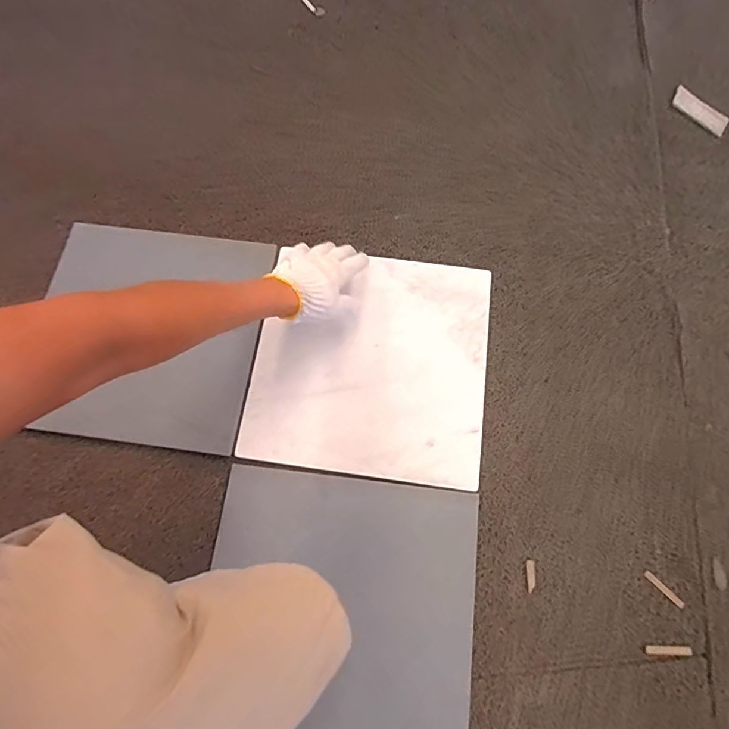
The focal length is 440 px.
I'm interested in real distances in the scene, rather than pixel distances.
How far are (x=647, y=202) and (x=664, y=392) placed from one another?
30.7cm

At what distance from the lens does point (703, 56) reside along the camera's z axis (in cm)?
77.2

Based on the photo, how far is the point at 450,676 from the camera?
1.574 ft

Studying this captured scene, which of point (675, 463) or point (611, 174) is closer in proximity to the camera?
point (675, 463)

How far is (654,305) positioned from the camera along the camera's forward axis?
2.082 feet

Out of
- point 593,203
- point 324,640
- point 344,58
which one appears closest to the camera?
point 324,640

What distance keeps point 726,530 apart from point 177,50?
1.102 metres

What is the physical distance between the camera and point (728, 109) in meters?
0.736

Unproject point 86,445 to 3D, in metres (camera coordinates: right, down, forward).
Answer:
(-0.361, 0.105, 0.573)

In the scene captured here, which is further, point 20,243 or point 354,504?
point 20,243

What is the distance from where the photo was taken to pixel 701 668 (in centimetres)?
48.7

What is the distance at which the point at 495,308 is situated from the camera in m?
0.619

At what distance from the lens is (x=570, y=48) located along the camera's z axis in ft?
2.564

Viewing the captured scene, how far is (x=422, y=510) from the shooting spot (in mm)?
536

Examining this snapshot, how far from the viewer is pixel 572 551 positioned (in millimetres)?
525

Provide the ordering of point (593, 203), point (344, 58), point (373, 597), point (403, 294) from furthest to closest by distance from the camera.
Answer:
1. point (344, 58)
2. point (593, 203)
3. point (403, 294)
4. point (373, 597)

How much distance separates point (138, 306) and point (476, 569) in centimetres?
45.0

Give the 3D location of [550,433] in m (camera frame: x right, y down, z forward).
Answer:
(0.240, 0.090, 0.570)

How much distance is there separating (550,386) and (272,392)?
1.214 feet

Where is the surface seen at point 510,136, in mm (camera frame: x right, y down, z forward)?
(237, -371, 718)

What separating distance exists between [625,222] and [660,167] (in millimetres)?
121

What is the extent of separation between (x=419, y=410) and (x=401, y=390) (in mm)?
35

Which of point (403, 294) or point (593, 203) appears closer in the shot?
point (403, 294)
